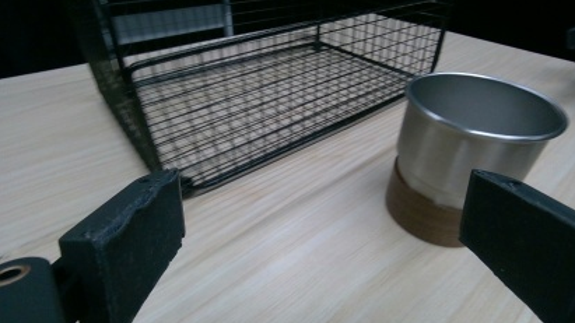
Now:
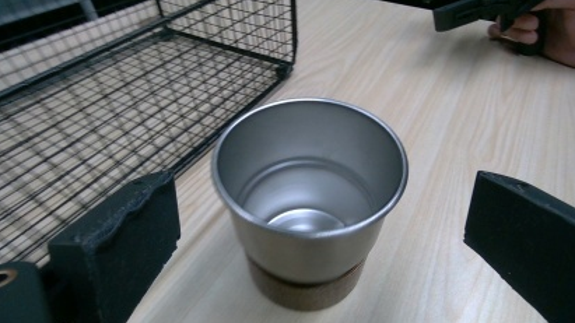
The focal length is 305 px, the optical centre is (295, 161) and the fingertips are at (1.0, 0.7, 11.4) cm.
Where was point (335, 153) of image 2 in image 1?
[484, 120]
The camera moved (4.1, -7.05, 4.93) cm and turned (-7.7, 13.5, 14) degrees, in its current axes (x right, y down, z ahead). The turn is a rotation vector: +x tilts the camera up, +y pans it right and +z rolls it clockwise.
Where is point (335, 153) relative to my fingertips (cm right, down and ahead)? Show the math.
In image 1: (484, 120)
Lens distortion: small
Corrected for the turn = (484, 120) rotated by (7.7, -13.5, -14) degrees = (382, 50)
Disparity in y = 50 - 153 = -103 px
Pixels from centre = 50 - 161 = -111 px
Depth = (focal length · move down - pixels from centre · move ahead) / disparity = (305 · (-7.05) - (-111) · 4.93) / (-103) = (-2150.25 - (-547.23)) / (-103) = -1603.02 / (-103) = 15.6 cm
Right of the camera = (x - centre x) · depth / focal length = (335 - 295) · 15.6 / 305 = 2.0 cm
Down from the camera = (y - centre y) · depth / focal length = (153 - 161) · 15.6 / 305 = -0.4 cm
From the fingertips = (right, down, depth) - fingertips = (2.0, -0.4, 15.6) - (1.0, 0.7, 11.4) = (1.0, -1.1, 4.2) cm
Between the fingers? no
